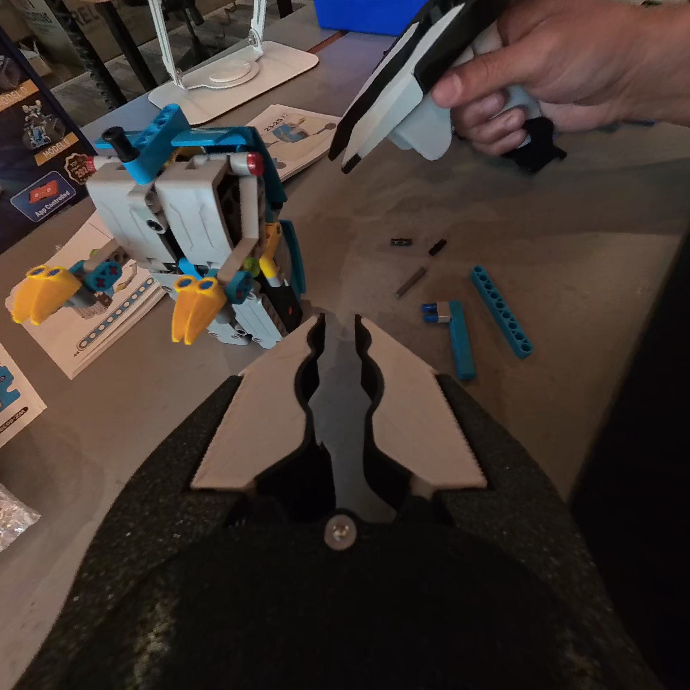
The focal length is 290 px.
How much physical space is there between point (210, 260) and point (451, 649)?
0.138m

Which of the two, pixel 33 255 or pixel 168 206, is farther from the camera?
pixel 33 255

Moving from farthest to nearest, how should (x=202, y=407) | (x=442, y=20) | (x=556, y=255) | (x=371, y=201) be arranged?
(x=371, y=201)
(x=556, y=255)
(x=442, y=20)
(x=202, y=407)

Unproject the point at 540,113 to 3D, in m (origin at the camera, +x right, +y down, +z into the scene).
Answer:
(0.150, -0.177, 0.222)

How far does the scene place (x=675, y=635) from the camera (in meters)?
0.099

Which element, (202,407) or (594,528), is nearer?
(202,407)

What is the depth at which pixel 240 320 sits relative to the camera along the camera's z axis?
17.0 centimetres

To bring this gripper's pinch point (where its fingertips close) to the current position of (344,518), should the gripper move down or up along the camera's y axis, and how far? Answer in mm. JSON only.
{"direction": "down", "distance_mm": 49}

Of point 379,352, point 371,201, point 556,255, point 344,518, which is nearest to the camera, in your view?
point 344,518

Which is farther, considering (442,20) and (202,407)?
(442,20)

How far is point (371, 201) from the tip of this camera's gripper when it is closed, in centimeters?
16.0

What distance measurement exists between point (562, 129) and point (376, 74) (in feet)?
0.498

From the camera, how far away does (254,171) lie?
11.2 cm

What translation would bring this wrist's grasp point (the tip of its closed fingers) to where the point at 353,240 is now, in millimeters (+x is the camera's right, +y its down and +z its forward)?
(7, -72, 87)

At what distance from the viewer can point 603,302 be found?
186 millimetres

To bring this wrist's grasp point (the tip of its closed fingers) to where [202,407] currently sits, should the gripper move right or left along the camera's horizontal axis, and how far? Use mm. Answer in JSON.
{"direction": "left", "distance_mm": 40}

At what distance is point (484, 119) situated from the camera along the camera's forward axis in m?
0.214

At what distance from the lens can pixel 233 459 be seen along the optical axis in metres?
0.068

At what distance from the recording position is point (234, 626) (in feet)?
0.135

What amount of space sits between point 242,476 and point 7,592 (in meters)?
0.196

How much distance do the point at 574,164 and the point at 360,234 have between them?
0.197m

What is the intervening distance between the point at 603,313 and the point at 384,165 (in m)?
0.224

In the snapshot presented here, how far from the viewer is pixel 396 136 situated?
238 mm

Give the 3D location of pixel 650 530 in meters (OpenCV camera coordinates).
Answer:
(0.120, 0.073, 0.114)

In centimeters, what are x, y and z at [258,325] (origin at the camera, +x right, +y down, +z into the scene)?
(-5.1, -1.2, 17.0)

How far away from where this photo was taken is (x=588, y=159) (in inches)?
9.93

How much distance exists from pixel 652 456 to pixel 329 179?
30.3 centimetres
